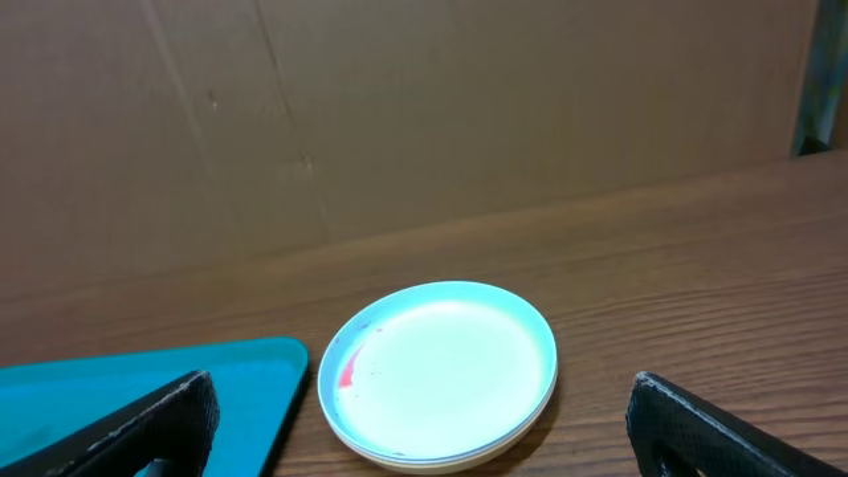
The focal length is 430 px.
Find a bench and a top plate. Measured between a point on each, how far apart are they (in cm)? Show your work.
Bench: pixel (689, 292), depth ≈ 37.5 cm
Top plate: pixel (451, 365), depth ≈ 34.7 cm
Gap in the image plane ≈ 21.9 cm
Depth gap = 37.5 - 34.7 = 2.8 cm
Total distance = sqrt(gap in the image plane^2 + depth gap^2) = sqrt(21.9^2 + 2.8^2) = 22.1 cm
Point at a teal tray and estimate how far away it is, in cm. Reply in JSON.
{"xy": [160, 371], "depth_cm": 43.6}
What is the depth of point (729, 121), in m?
0.558
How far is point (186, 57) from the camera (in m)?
0.552
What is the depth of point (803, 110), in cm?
54.9
